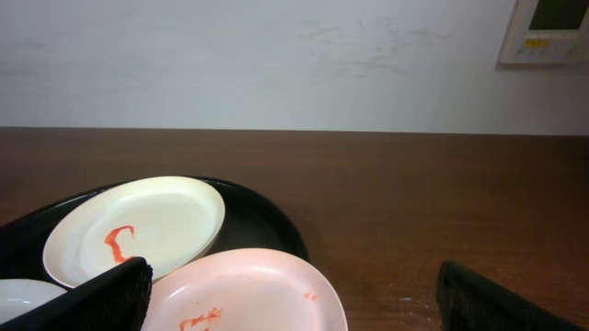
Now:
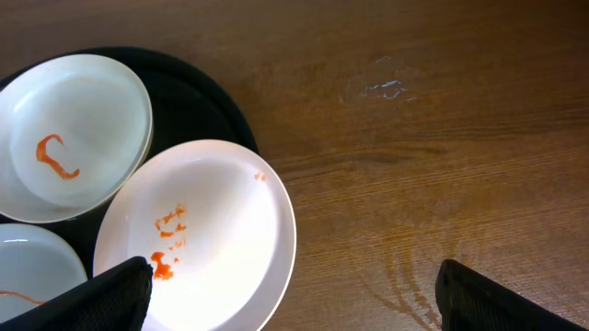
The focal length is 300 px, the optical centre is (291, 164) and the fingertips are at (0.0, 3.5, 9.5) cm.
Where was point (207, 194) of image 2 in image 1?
[248, 304]
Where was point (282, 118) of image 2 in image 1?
[339, 257]
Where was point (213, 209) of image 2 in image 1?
[250, 321]
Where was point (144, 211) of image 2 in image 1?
[174, 310]
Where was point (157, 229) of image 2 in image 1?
[180, 329]
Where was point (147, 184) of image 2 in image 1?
[191, 282]
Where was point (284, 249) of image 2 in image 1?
out of view
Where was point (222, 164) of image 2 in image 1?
[272, 277]
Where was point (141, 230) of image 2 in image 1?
[161, 327]
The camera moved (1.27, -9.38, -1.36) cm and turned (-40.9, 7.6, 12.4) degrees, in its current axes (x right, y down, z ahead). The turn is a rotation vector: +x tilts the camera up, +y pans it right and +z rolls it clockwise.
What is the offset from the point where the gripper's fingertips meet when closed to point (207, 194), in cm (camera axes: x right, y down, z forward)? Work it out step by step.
Same point in image 1: (248, 304)
Lens distortion: small
Corrected for the turn = (248, 304) rotated by (40.9, -7.6, -12.4) degrees = (216, 91)
Parallax in y = 91 - 194 = -103 px
Pixels from centre = 91 - 164 = -73 px
Depth = (focal length × move down - pixels from centre × move ahead) / parallax = (300 × (-9.38) - (-73) × (-1.36)) / (-103) = (-2814 - 99.28) / (-103) = -2913.28 / (-103) = 28.3 cm
Right of the camera = (x - centre x) × depth / focal length = (207 - 291) × 28.3 / 300 = -7.9 cm
Down from the camera = (y - centre y) × depth / focal length = (194 - 164) × 28.3 / 300 = 2.8 cm
From the fingertips = (right, down, depth) - fingertips = (-7.9, 2.8, 28.3) - (0.0, 3.5, 9.5) = (-7.9, -0.7, 18.8) cm
Between the fingers? no
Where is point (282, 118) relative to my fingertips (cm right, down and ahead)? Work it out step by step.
Same point in image 1: (339, 257)
Lens distortion: small
Corrected for the turn = (339, 257) rotated by (40.9, -7.6, -12.4) degrees = (294, 25)
Parallax in y = 25 - 118 = -93 px
Pixels from centre = 25 - 164 = -139 px
Depth = (focal length × move down - pixels from centre × move ahead) / parallax = (300 × (-9.38) - (-139) × (-1.36)) / (-93) = (-2814 - 189.04) / (-93) = -3003.04 / (-93) = 32.3 cm
Right of the camera = (x - centre x) × depth / focal length = (282 - 291) × 32.3 / 300 = -1.0 cm
Down from the camera = (y - centre y) × depth / focal length = (118 - 164) × 32.3 / 300 = -5.0 cm
From the fingertips = (right, down, depth) - fingertips = (-1.0, -5.0, 32.3) - (0.0, 3.5, 9.5) = (-1.0, -8.5, 22.8) cm
Between the fingers? no
